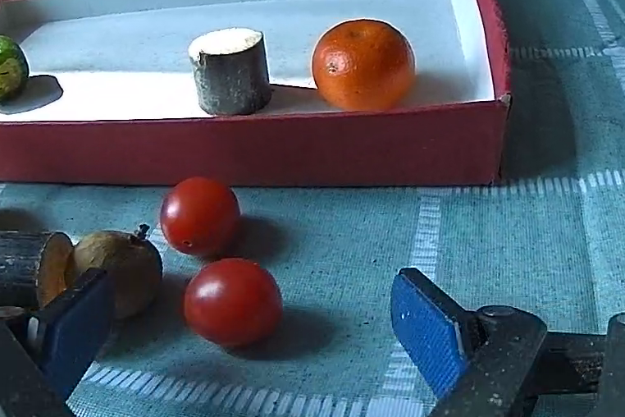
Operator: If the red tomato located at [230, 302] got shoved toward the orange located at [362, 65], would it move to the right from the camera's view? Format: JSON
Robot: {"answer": "yes"}
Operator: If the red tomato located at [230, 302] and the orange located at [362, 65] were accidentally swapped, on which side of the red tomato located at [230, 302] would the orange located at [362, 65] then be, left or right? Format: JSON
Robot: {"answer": "left"}
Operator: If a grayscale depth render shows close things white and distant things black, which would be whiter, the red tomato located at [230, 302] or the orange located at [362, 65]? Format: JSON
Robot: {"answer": "the red tomato"}
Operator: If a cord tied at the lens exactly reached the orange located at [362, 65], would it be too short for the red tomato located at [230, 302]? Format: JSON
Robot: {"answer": "no"}
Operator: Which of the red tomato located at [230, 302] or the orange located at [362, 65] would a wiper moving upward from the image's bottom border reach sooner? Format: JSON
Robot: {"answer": "the red tomato"}
